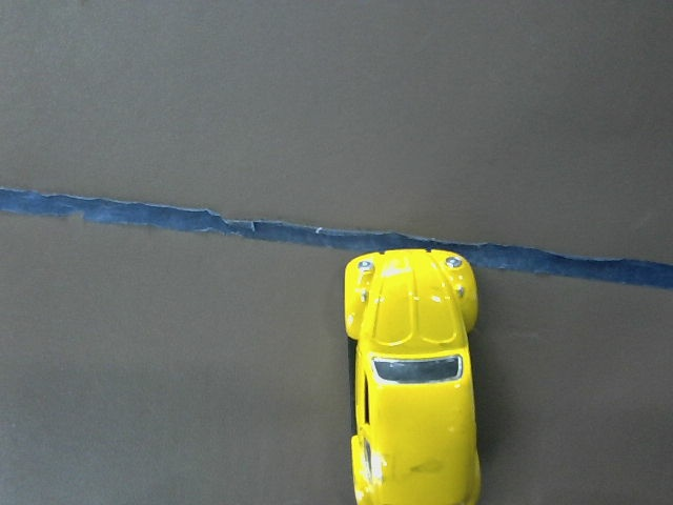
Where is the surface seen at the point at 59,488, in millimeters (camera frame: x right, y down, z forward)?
(-116, 98, 203)

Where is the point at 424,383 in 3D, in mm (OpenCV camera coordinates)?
(29, 42, 160)

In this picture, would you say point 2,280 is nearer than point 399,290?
No

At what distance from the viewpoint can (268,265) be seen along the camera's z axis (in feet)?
0.64

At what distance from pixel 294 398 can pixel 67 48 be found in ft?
0.54

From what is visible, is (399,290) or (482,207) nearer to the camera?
(399,290)

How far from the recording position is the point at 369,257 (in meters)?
0.18

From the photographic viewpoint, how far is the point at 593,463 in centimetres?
19.7

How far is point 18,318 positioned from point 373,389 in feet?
0.48

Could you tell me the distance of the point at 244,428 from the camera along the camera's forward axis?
20.0cm

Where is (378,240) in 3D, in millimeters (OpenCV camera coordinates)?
(16, -6, 193)

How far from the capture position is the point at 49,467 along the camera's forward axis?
20.3 centimetres

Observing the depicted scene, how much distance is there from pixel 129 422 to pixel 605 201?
0.21 metres

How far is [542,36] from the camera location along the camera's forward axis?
18.6 centimetres

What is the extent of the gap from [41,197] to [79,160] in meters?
0.02

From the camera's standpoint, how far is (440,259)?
0.18m

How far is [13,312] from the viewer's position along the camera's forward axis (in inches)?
7.82

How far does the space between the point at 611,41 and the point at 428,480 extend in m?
0.17

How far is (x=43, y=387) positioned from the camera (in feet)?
0.66

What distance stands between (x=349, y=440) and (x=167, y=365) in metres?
0.08
